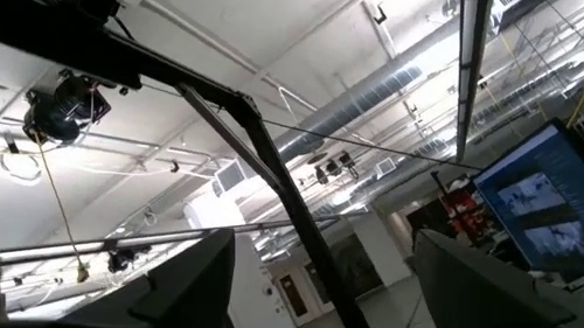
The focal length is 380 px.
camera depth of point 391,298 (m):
5.47
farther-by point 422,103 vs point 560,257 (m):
4.63
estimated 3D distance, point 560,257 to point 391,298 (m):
4.58
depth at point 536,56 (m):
5.79
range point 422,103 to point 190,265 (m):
6.20
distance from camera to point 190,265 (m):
0.08
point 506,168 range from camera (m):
1.27
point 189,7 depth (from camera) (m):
2.90
